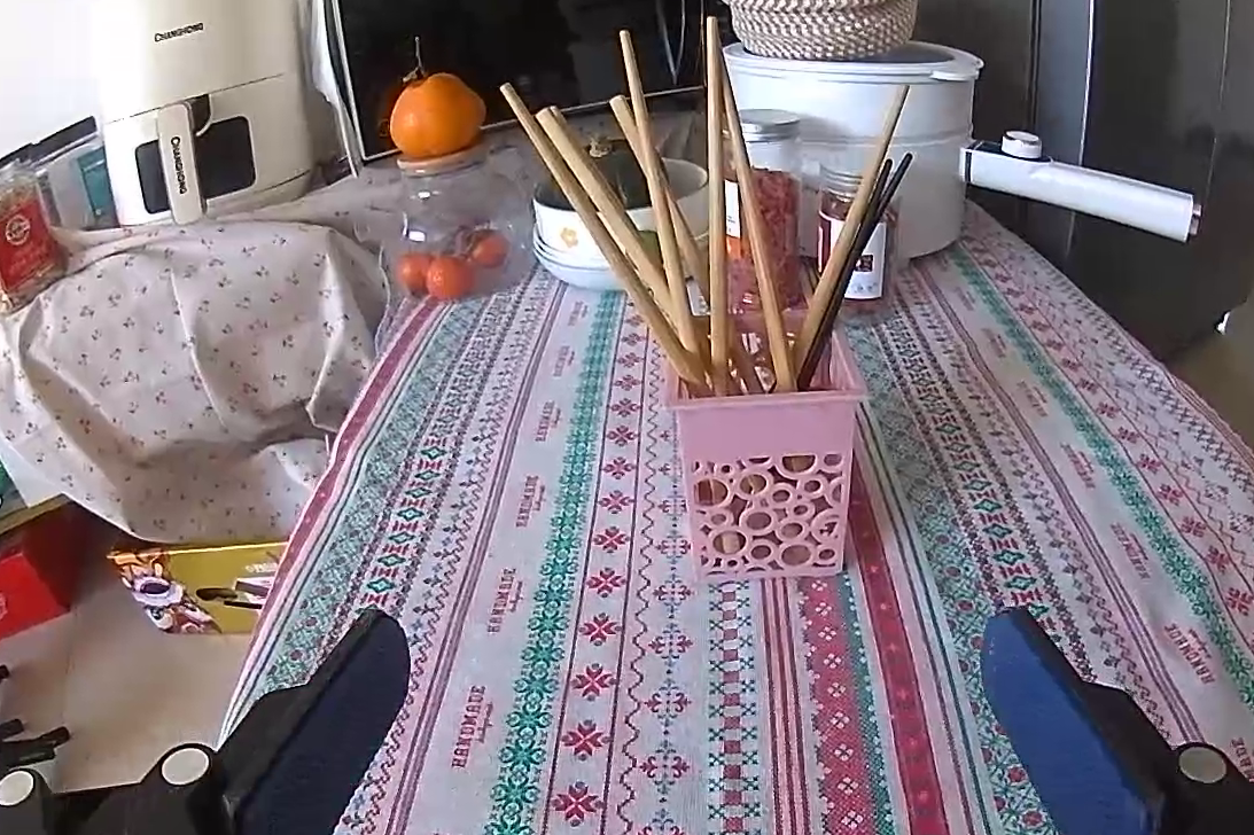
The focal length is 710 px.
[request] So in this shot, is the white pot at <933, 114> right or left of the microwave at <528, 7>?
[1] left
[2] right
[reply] [2] right
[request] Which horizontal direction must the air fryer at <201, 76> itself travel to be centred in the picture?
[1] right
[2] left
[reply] [1] right
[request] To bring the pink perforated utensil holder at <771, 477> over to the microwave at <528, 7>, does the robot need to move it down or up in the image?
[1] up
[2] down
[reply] [1] up
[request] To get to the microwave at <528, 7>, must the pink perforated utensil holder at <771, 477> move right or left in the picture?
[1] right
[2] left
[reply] [2] left
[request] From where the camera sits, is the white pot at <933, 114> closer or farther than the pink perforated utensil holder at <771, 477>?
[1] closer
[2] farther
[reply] [2] farther
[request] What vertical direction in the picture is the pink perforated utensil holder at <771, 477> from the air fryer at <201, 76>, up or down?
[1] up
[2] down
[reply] [2] down
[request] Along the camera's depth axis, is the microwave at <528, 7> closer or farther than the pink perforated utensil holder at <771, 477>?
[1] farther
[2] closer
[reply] [1] farther
